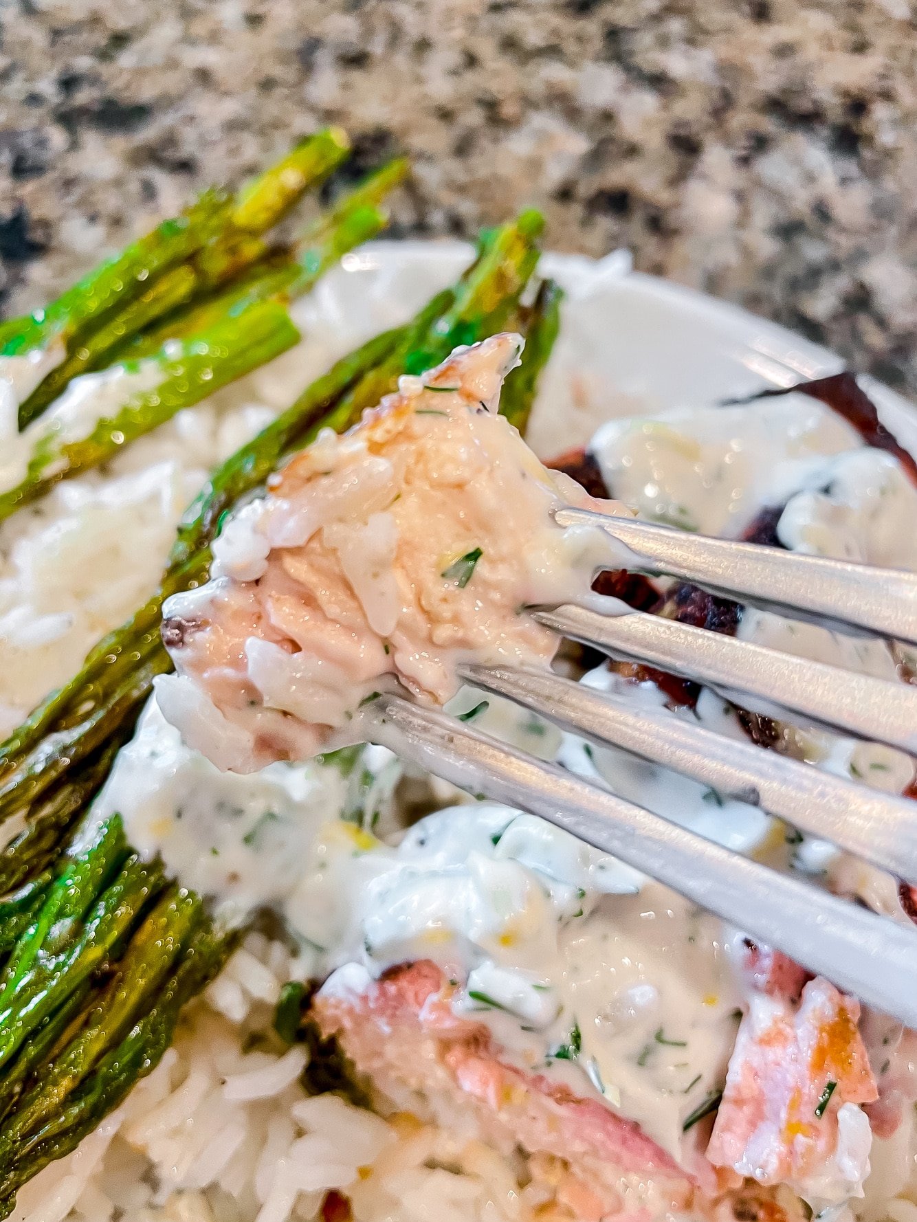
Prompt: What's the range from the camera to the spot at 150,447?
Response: 18.4 cm

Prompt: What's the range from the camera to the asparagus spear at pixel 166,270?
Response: 19.3 cm

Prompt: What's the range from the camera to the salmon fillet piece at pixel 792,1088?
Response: 12.3 cm

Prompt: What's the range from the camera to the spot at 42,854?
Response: 14.4 cm

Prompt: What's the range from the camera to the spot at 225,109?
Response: 24.1 cm

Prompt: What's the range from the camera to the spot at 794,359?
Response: 19.8 cm

